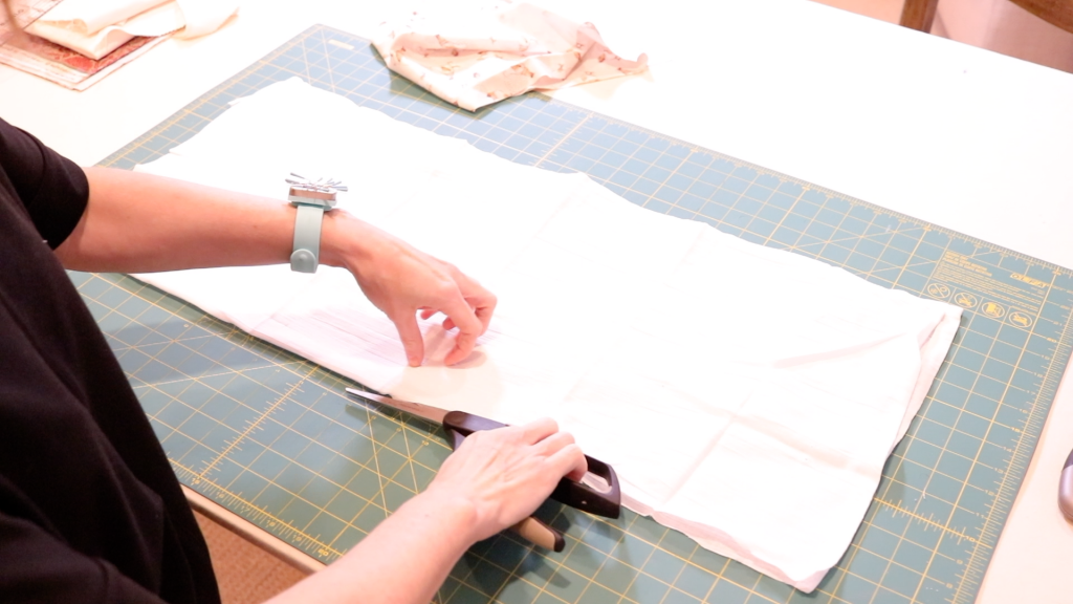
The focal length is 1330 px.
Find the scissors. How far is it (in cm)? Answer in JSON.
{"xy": [566, 491], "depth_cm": 102.0}
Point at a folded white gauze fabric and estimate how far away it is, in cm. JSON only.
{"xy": [595, 325], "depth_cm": 116.0}
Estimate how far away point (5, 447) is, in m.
0.818
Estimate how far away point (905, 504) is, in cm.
104.0
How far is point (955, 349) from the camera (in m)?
1.156
